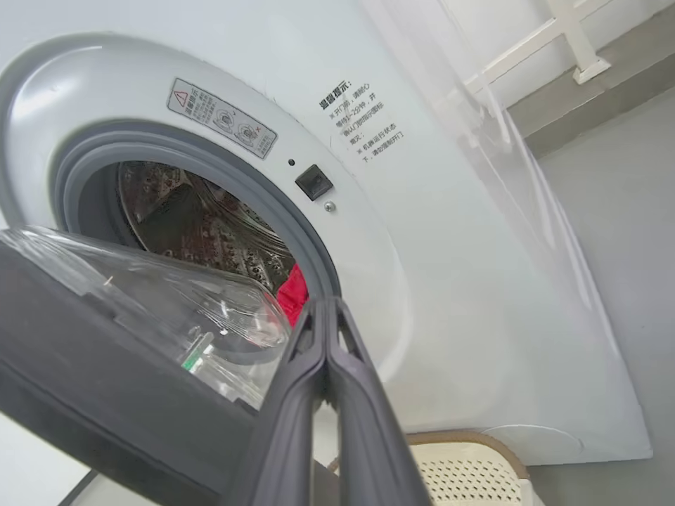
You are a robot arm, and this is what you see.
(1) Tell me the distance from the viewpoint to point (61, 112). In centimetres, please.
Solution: 25.5 centimeters
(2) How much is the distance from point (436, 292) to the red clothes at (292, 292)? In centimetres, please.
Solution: 20.8 centimeters
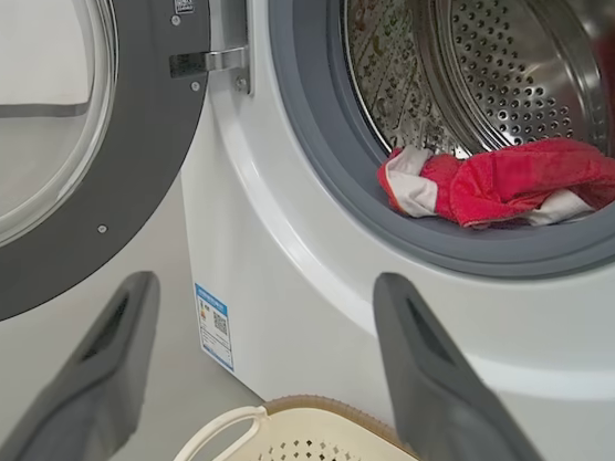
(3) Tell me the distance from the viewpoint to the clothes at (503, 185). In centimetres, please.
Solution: 41.5 centimeters
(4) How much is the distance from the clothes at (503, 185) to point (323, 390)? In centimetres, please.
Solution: 26.0 centimeters
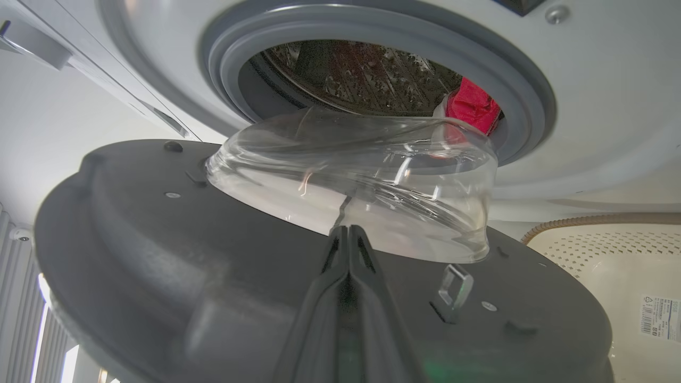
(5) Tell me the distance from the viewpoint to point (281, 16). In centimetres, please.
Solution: 15.2 centimeters
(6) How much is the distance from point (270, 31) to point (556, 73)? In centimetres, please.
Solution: 17.1 centimeters
